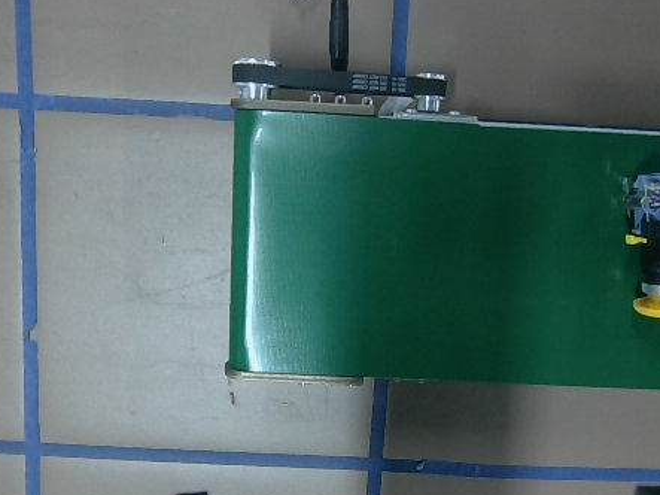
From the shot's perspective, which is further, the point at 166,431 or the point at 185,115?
the point at 166,431

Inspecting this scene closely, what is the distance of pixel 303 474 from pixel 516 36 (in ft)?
1.083

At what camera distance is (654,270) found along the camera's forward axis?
37.7 cm

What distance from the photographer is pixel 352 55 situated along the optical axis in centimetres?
44.3

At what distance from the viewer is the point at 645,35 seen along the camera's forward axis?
1.427 ft

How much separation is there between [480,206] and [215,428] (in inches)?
9.60

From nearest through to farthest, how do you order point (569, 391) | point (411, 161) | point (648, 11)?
point (411, 161) → point (648, 11) → point (569, 391)

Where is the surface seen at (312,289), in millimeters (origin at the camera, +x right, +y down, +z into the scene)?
(-10, 24, 395)

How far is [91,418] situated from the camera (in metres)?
0.487

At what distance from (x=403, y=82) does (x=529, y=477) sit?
0.951 ft

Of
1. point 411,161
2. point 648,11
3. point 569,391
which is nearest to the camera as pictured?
point 411,161

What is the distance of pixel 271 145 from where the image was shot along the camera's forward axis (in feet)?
1.258

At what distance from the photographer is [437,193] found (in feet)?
1.265

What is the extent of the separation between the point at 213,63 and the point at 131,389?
0.747ft

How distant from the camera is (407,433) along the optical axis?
48.1cm

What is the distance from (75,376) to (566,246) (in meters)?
0.336

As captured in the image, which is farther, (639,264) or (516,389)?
(516,389)

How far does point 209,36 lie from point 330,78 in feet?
0.340

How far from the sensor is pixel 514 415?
1.564 feet

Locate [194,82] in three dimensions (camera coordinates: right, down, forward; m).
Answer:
(-0.087, -0.106, 0.450)

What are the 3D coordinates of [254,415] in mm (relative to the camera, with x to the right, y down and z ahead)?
(-53, 117, 483)

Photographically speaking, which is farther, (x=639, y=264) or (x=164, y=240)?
(x=164, y=240)

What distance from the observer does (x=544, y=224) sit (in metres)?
0.387
